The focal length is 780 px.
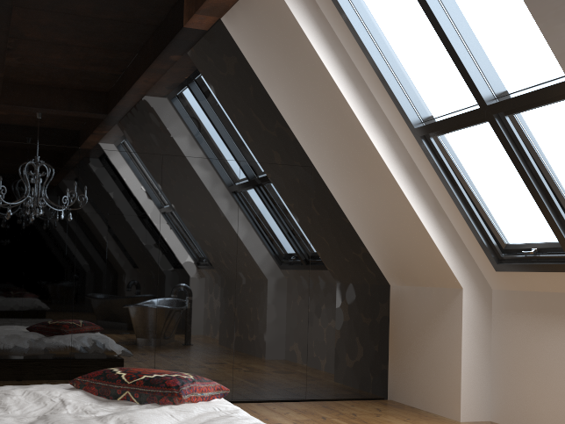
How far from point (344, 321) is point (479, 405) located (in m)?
1.37

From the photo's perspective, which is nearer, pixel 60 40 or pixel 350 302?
pixel 60 40

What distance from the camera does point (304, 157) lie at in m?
6.74

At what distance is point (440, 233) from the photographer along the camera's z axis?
19.4 ft

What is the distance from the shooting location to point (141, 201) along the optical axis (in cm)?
618

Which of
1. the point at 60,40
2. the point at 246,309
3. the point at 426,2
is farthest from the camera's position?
the point at 246,309

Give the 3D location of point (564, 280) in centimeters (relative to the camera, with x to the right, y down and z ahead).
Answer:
(187, 46, 525)

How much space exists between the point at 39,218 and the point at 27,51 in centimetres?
129

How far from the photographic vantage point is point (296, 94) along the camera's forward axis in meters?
6.24

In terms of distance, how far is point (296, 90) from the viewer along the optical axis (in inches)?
245

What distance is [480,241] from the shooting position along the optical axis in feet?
18.9

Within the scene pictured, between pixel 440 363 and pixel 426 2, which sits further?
pixel 440 363

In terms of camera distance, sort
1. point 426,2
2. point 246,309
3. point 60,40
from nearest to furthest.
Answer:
point 426,2
point 60,40
point 246,309

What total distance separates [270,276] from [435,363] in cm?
151

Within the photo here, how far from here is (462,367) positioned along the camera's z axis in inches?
233

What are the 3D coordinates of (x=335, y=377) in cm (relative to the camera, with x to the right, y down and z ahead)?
(46, 143, 671)

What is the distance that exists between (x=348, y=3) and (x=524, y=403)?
3.09 meters

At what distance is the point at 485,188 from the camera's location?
5.49m

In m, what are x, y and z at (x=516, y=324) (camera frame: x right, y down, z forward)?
(1.71, 0.82, 5.76)

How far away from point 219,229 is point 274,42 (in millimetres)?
1560

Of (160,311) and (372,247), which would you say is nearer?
(160,311)

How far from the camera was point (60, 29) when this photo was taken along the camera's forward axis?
6.04 meters

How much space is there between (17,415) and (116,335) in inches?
99.7
